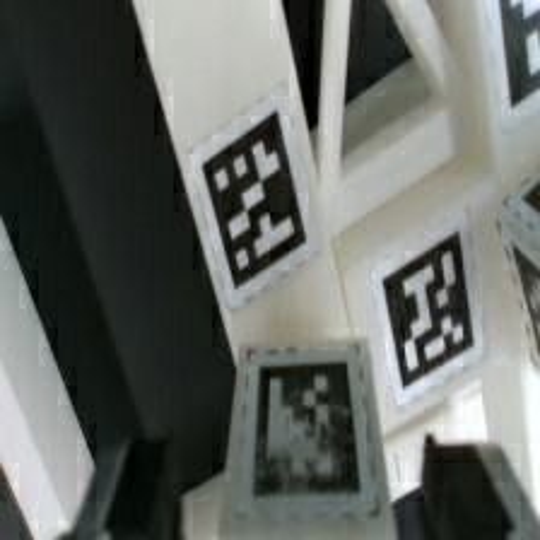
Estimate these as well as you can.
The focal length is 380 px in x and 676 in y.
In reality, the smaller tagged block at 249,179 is 2.6 centimeters wide.
